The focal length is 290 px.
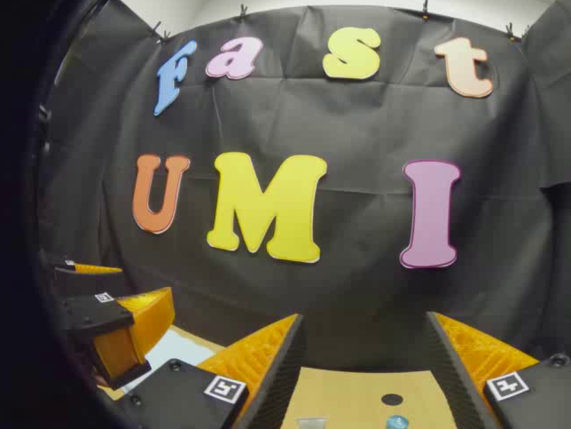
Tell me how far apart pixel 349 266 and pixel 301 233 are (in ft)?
0.543

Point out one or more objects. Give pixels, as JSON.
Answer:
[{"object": "table", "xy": [348, 401]}, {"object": "suitcase", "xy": [175, 348]}]

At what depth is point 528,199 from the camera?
643 mm

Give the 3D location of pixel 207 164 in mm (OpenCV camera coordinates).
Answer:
(-263, -180, 922)

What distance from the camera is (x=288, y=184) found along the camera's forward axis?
82.0 centimetres

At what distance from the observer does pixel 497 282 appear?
2.141ft

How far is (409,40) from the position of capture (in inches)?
30.15

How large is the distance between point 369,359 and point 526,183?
786 mm

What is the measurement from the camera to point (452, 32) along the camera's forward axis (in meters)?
0.728

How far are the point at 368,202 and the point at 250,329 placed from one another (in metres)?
0.563

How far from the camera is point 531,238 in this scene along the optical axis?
2.060 ft

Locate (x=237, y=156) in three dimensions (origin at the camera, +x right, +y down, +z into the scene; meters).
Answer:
(-0.153, -0.197, 0.870)

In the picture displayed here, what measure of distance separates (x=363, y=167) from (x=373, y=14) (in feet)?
2.213

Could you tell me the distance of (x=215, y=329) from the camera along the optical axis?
2.844 ft

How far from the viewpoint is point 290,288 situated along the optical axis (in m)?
0.803
